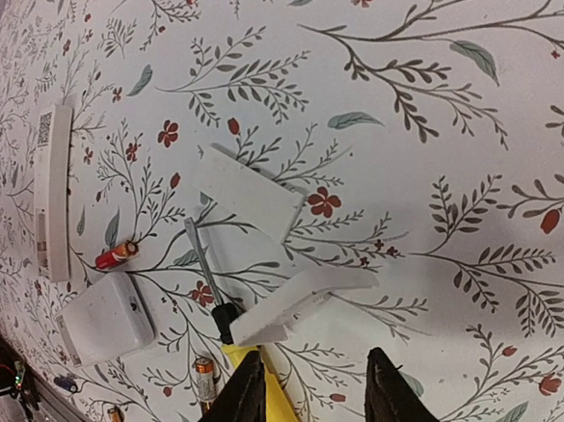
1. Say someone nudges the red battery at x=119, y=254 straight toward the middle of the picture. Would it slide left or right?
right
2. Between saying the red battery at x=119, y=254 is on the photo's right and saying it is on the photo's left, which is accurate, the first or the second?
the second
